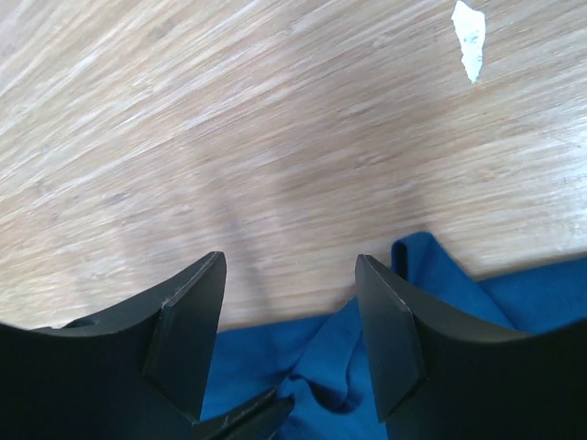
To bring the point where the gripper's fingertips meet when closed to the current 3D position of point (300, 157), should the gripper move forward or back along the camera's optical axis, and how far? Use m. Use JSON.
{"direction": "forward", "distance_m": 0.030}

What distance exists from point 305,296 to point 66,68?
0.214 metres

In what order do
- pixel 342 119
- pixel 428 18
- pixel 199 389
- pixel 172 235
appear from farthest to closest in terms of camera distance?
1. pixel 172 235
2. pixel 342 119
3. pixel 428 18
4. pixel 199 389

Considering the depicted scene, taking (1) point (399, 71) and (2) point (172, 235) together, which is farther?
(2) point (172, 235)

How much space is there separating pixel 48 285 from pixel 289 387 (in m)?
0.252

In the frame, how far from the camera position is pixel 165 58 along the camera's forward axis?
0.197m

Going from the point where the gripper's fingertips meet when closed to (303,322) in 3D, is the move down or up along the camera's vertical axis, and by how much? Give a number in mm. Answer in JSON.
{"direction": "down", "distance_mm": 41}

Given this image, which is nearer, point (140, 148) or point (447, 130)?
point (447, 130)

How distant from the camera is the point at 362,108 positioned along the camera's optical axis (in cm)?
16.0

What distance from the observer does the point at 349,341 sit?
194mm

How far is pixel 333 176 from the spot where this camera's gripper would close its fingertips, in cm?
5.1

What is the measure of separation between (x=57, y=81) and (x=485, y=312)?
29.0 cm

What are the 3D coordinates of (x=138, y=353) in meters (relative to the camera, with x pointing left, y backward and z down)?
(0.030, -0.069, 0.026)

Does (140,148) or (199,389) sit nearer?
(199,389)

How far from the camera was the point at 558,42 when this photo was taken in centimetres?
12.4

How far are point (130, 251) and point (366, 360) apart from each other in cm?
17.9

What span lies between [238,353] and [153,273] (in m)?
0.083

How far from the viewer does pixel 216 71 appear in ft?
0.610

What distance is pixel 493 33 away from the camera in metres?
0.131

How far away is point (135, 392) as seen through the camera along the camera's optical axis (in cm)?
6.8

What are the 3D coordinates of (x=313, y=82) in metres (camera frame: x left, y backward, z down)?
(-0.008, -0.166, -0.064)

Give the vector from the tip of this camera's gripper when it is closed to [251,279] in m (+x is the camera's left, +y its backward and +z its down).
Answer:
(0.023, -0.067, 0.018)

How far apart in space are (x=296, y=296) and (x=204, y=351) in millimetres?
94

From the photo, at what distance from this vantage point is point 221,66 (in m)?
0.184

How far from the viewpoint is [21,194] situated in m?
0.300

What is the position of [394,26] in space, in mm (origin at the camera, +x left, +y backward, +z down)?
(-41, -145, -79)

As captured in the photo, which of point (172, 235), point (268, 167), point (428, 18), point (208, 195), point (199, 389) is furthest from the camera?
point (172, 235)
